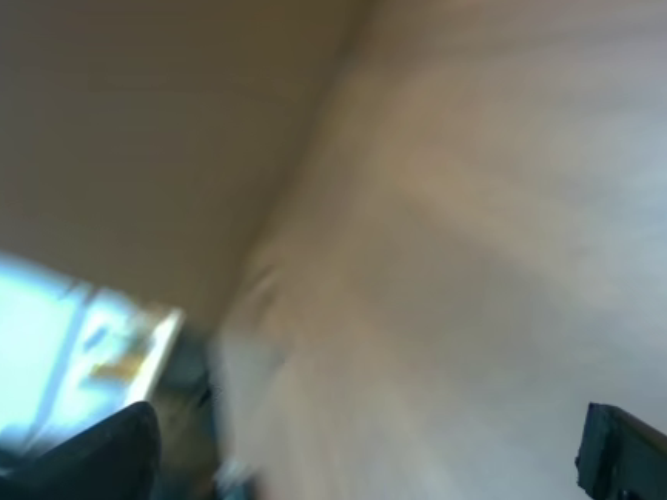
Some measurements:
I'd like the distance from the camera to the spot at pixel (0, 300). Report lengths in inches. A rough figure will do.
It's roughly 92 inches from the lens.
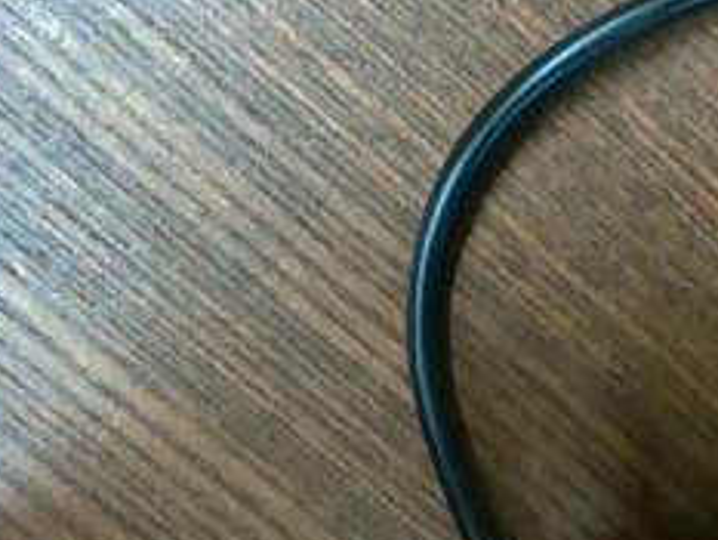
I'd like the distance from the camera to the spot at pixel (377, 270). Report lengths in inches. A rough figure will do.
It's roughly 4 inches from the lens.
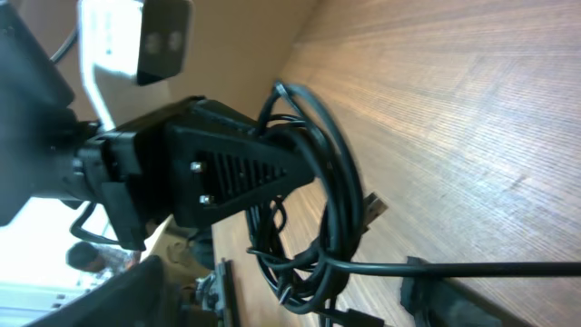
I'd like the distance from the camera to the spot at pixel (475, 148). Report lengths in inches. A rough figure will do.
It's roughly 10 inches from the lens.
